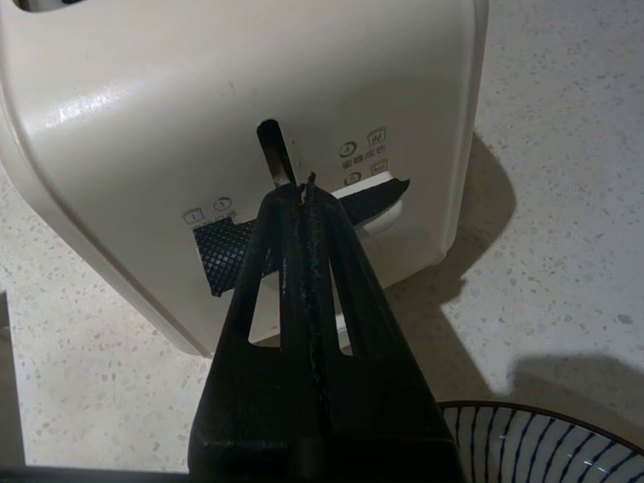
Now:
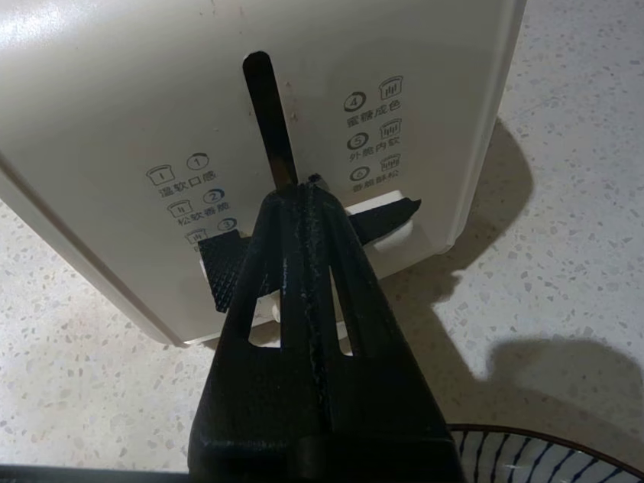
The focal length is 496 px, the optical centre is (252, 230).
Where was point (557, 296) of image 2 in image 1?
[539, 288]
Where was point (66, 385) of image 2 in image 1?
[101, 389]
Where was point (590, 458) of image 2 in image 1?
[569, 427]
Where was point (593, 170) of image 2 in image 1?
[568, 174]
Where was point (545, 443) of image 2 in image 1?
[531, 416]
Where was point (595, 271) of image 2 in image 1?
[572, 265]
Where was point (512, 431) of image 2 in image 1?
[501, 407]
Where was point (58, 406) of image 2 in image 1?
[95, 408]
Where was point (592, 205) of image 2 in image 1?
[567, 207]
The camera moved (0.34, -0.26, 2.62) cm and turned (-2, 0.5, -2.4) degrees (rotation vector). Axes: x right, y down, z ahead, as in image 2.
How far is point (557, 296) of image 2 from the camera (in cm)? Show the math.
Match in image 1: (539, 288)
Lens distortion: small
Without the rotation = (539, 288) rotated by (2, -0.5, 2.4) degrees = (530, 282)
Shift in x = 530 − 557 = -27 px
Pixels from centre = 530 − 252 = 278 px
Depth = (focal length × move right − pixels from centre × move ahead) / shift = (496 × 0.34 − 278 × 2.62) / (-27) = (168.64 − 728.36) / (-27) = -559.72 / (-27) = 20.7 cm
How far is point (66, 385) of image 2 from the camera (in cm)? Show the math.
Match in image 1: (101, 389)
Lens distortion: small
Without the rotation = (101, 389) rotated by (2, -0.5, 2.4) degrees = (92, 364)
Shift in x = 92 − 66 = 26 px
Pixels from centre = 92 − 252 = -160 px
Depth = (focal length × move right − pixels from centre × move ahead) / shift = (496 × 0.34 − (-160) × 2.62) / 26 = (168.64 − (-419.2)) / 26 = 587.84 / 26 = 22.6 cm
